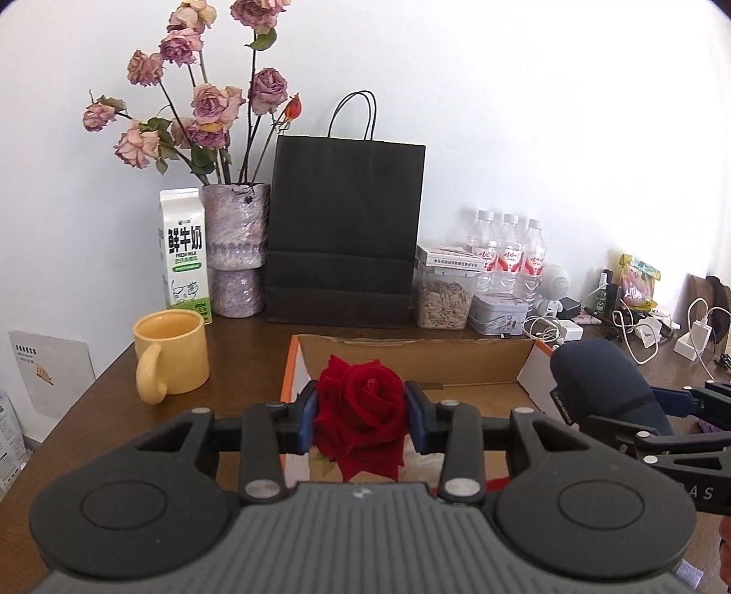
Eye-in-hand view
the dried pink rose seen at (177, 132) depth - 0.485 m
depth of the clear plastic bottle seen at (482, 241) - 0.677 m
